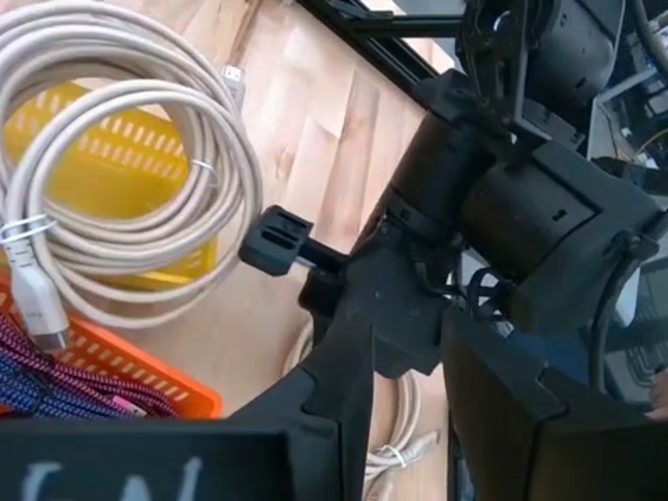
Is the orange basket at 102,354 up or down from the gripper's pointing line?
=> To aim directly at the orange basket at 102,354, the end effector must shift, in its own frame, down.
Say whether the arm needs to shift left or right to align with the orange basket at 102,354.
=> From what I can see, left.
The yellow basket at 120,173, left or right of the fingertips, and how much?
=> Roughly 0.189 metres left for the yellow basket at 120,173.
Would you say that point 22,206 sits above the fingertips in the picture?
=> Yes.
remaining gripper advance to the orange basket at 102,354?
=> That'd be 0.110 metres.
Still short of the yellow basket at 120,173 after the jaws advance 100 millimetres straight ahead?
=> Yes.
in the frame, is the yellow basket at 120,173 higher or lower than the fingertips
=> In the frame, the yellow basket at 120,173 appears higher than the fingertips.
